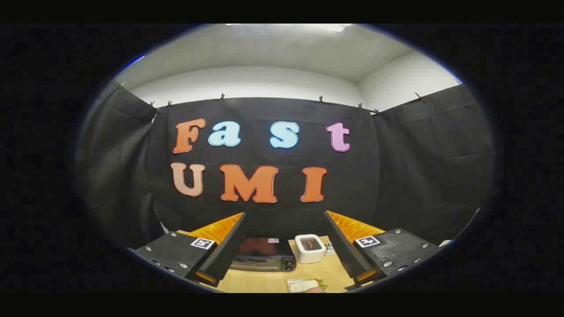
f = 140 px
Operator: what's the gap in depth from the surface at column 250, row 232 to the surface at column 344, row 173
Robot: 12.3 cm.
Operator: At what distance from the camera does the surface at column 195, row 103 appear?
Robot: 87.5 cm.
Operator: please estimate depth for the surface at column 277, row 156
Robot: 87.8 cm.
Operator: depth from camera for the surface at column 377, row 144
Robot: 100.9 cm.
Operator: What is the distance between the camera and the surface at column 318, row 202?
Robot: 87.6 cm.
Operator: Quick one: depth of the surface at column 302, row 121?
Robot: 93.5 cm.
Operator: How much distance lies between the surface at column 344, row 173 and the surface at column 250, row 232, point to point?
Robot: 76.1 cm.
